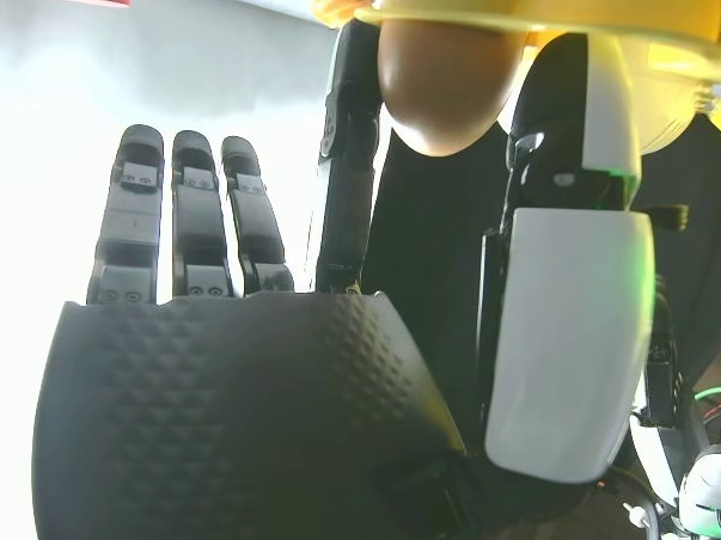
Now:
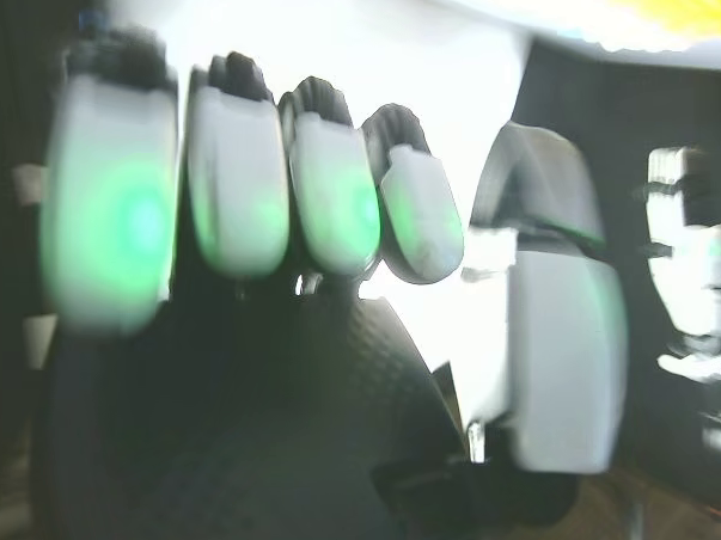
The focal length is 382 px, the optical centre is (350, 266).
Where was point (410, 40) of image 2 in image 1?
[270, 92]
